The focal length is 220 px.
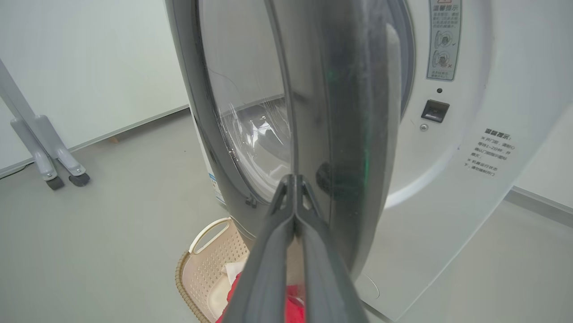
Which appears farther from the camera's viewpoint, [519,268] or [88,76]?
[88,76]

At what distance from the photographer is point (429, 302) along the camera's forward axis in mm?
466

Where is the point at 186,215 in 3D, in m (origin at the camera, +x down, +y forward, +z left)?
(0.106, 0.675, 0.307)

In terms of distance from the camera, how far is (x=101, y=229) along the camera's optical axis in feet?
2.048

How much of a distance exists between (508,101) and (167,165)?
954mm

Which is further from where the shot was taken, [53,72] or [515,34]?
[53,72]

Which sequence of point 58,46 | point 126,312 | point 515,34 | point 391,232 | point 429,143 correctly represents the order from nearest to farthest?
point 515,34 < point 429,143 < point 391,232 < point 126,312 < point 58,46

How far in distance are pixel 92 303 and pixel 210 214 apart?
33.2 centimetres

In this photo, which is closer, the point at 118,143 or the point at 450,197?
the point at 450,197

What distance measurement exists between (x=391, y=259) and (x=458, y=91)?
24.9 cm

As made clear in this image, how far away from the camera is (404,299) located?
1.220 feet

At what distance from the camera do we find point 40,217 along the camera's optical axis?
25.49 inches

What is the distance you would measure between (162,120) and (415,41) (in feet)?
4.201

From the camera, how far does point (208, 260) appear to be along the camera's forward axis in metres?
0.444

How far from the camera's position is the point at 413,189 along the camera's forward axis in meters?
0.263

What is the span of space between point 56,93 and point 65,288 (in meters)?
0.638

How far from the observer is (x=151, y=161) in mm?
892

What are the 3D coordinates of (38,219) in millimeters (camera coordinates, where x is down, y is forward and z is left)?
(120, 642, 763)

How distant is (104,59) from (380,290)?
1.083 metres

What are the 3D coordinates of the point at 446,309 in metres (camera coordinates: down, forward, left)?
(0.274, 0.453, -0.340)

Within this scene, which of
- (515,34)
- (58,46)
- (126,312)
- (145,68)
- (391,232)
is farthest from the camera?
(145,68)

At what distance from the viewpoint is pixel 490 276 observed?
50.5 centimetres

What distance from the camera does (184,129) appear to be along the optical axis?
1.101 metres
